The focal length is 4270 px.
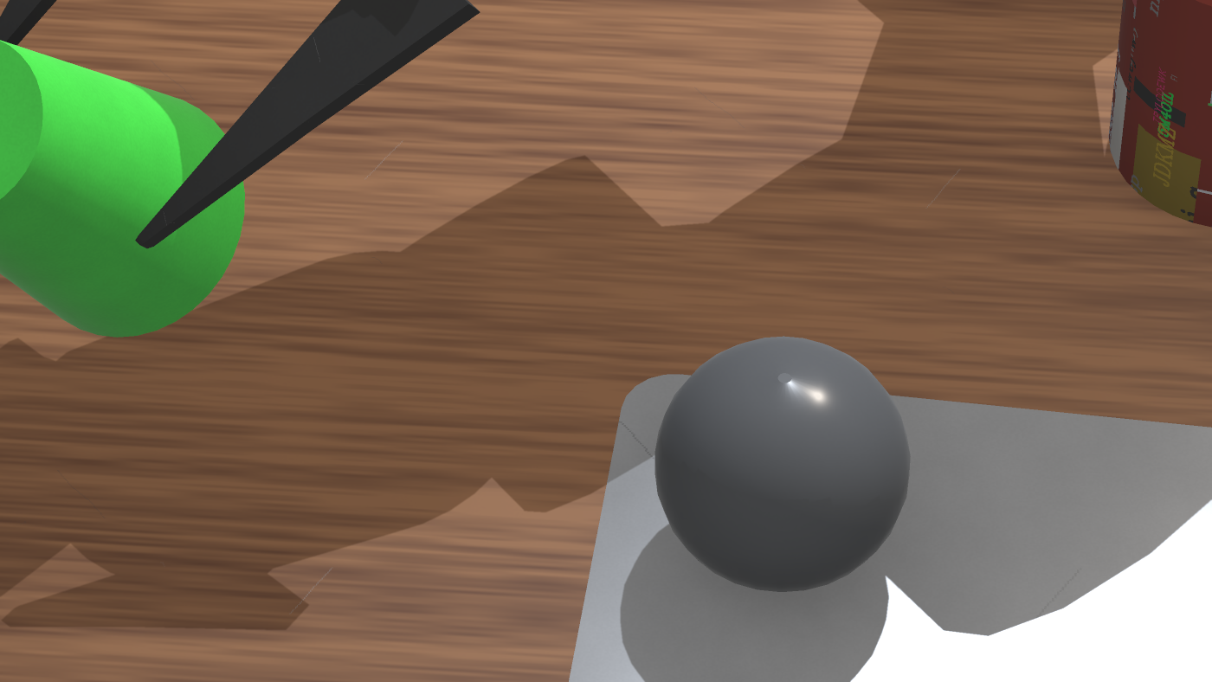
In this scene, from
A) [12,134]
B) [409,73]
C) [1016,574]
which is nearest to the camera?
[12,134]

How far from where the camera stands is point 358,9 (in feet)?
3.552

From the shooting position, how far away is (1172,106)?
46.68 inches

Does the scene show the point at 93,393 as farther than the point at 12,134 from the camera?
Yes

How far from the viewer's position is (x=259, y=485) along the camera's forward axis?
115.6 centimetres

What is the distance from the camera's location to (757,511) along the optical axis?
3.557ft

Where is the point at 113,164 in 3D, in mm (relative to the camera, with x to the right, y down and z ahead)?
(-125, -45, 1086)

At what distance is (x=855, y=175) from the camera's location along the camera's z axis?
1.234 metres

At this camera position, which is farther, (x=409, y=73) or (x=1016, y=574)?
(x=409, y=73)

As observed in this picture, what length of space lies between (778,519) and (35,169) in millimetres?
207

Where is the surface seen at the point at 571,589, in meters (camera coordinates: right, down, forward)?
(-0.009, 0.066, 1.130)

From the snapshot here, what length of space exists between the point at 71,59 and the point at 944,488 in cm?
30.4

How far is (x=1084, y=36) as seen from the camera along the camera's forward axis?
127.3 centimetres

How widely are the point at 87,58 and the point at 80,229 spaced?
0.641 ft

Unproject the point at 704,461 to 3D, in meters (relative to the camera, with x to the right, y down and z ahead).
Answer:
(0.025, 0.031, 1.089)

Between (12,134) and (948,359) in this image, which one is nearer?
(12,134)

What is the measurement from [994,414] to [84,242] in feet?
0.842

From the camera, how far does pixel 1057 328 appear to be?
1.192 metres

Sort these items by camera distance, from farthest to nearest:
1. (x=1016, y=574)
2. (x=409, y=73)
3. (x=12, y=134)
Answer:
(x=409, y=73)
(x=1016, y=574)
(x=12, y=134)

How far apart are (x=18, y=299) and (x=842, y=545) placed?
0.854ft

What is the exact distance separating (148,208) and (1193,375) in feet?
0.966

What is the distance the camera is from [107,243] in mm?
1096

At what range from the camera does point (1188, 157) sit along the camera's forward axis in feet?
3.920
